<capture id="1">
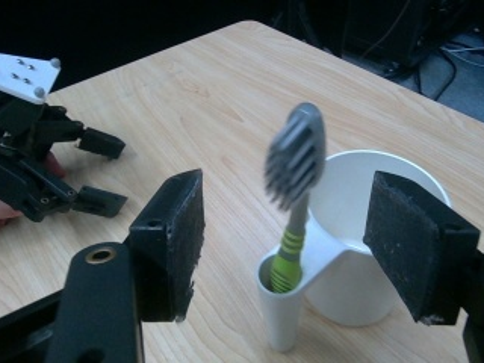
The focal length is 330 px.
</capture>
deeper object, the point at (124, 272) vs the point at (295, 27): point at (295, 27)
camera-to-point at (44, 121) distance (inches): 11.6
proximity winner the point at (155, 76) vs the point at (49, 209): point at (49, 209)
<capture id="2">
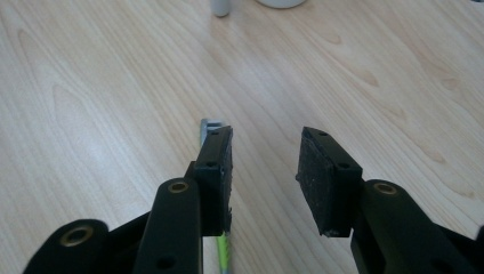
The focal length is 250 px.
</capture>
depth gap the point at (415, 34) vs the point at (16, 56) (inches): 1.3
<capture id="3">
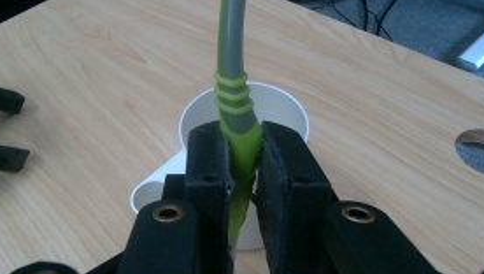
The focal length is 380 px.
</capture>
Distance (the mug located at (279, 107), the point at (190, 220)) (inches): 7.3
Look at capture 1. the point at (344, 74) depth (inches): 17.3
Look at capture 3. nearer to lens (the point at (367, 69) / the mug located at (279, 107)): mug located at (279, 107)
